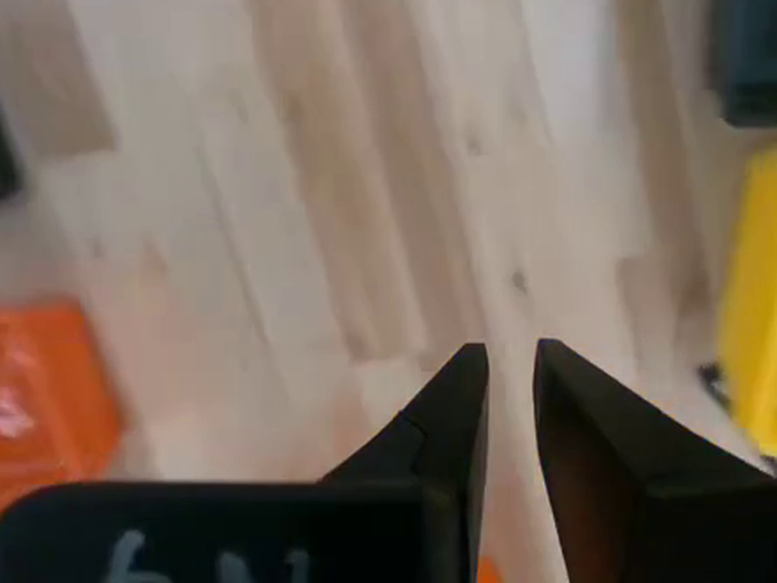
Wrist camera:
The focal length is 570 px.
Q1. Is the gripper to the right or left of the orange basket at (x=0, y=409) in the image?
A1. right

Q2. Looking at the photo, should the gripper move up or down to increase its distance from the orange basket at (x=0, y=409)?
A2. up

